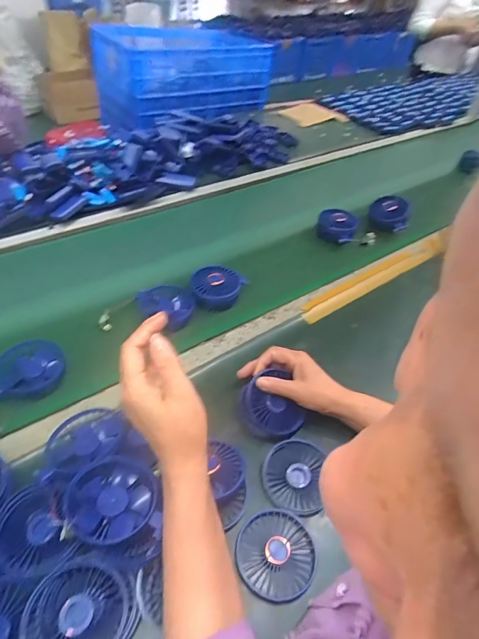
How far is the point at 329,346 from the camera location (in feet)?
2.171

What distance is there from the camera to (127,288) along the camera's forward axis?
838 mm

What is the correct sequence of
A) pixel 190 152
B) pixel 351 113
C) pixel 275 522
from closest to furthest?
1. pixel 275 522
2. pixel 190 152
3. pixel 351 113

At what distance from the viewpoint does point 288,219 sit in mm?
1064

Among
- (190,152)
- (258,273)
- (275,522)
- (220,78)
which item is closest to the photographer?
(275,522)

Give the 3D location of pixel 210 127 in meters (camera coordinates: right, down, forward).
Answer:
(-0.077, -0.513, 1.053)

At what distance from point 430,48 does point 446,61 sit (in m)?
0.141

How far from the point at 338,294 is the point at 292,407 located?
276 millimetres

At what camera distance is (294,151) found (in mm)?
1146

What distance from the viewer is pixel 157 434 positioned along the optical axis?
13.15 inches

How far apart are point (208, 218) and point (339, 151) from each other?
51.1 centimetres

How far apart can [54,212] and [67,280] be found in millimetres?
165

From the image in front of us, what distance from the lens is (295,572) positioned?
42.4 cm

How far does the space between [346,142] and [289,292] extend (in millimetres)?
740

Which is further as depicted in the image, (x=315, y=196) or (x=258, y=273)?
(x=315, y=196)

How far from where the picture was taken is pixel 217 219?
3.113 feet

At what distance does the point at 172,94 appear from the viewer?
1.513 m

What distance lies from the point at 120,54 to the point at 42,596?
1632 mm

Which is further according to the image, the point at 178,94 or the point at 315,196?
the point at 178,94

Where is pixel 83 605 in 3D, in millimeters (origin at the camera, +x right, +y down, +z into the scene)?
(-145, 266, 368)

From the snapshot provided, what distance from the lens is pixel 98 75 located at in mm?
1574

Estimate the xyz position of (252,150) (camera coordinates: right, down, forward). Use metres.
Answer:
(0.036, -0.468, 1.093)

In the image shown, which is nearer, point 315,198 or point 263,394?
point 263,394
